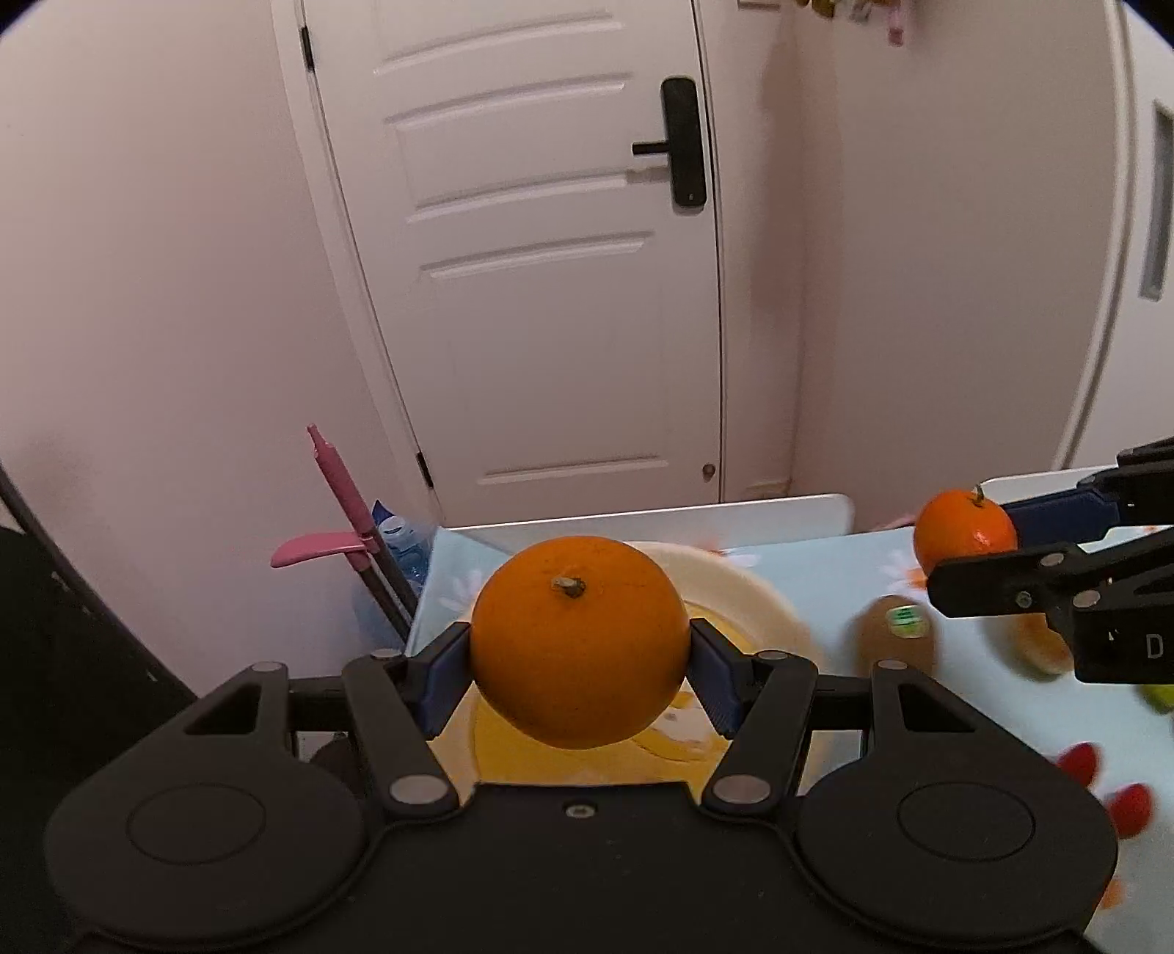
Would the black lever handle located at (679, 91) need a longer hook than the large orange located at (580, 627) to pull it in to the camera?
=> Yes
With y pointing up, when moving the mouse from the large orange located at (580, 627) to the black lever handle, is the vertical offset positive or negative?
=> Positive
